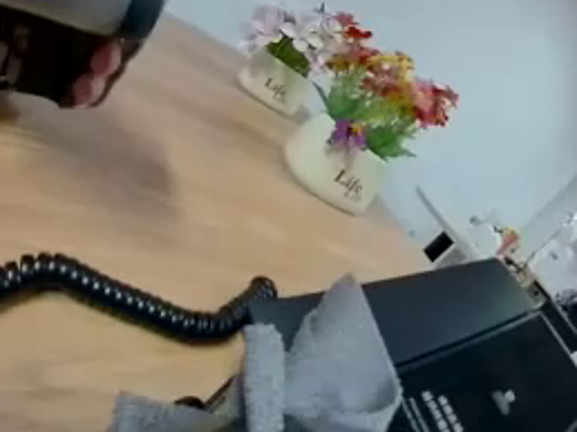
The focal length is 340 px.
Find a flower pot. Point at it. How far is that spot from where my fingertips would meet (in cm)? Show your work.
Where the fingertips would meet: pixel (246, 408), depth ≈ 10.7 cm
Flower pot: pixel (341, 175), depth ≈ 36.9 cm
Forward = object depth - fingertip depth = 36.9 - 10.7 = 26.2 cm
Right of the fingertips ≈ 9.0 cm
Down from the fingertips ≈ -13.6 cm
Distance = √(forward² + right² + down²) = √(26.2² + 9.0² + (-13.6)²) = 30.9 cm
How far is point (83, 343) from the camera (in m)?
0.12
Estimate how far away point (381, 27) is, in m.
1.30
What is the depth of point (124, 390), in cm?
11.4
